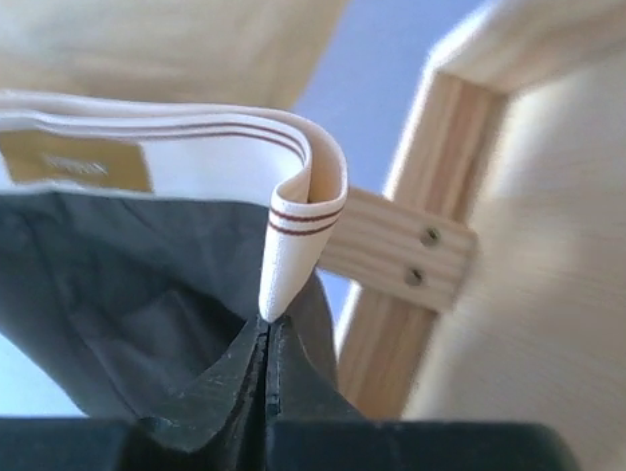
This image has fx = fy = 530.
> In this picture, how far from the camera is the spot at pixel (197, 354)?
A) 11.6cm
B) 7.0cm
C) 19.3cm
C
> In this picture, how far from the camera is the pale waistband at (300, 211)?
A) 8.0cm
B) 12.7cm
B
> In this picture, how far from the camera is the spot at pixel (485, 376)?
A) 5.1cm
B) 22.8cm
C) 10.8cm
B
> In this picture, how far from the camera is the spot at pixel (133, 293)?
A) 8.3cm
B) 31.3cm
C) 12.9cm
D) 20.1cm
D
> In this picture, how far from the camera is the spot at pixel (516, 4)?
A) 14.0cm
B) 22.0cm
B
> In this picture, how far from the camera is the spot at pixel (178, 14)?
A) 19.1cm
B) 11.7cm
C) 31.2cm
A
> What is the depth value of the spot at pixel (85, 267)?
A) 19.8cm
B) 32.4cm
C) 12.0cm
A
